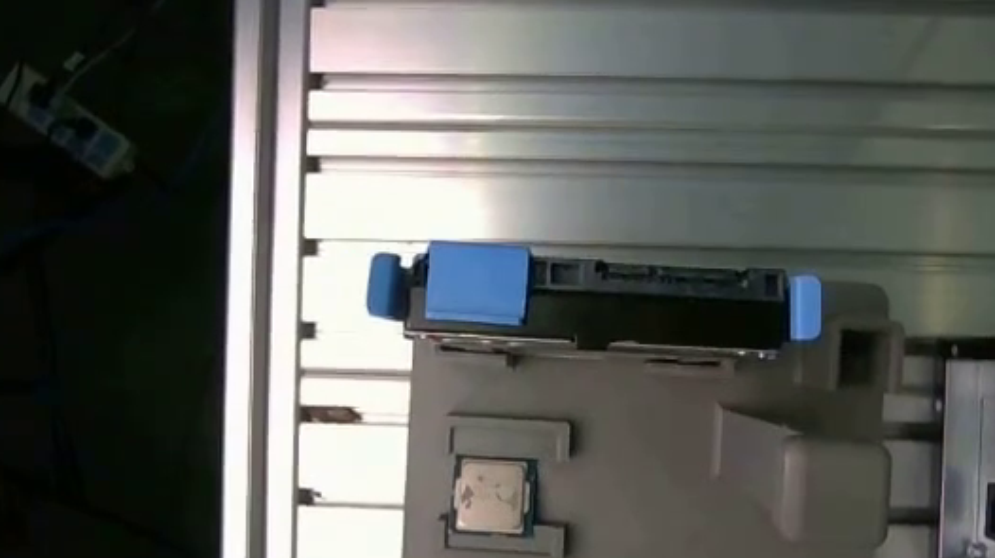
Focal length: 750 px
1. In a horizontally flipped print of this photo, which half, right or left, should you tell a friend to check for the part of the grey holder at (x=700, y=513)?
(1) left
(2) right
(1)
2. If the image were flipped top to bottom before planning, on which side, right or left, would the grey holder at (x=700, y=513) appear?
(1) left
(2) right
(2)
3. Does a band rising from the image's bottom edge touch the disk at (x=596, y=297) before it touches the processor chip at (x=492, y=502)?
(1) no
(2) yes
(1)
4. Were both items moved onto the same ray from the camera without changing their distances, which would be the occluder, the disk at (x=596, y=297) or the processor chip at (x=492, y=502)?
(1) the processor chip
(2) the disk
(2)
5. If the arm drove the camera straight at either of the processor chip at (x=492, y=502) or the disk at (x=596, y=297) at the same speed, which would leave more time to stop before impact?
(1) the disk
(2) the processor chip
(2)
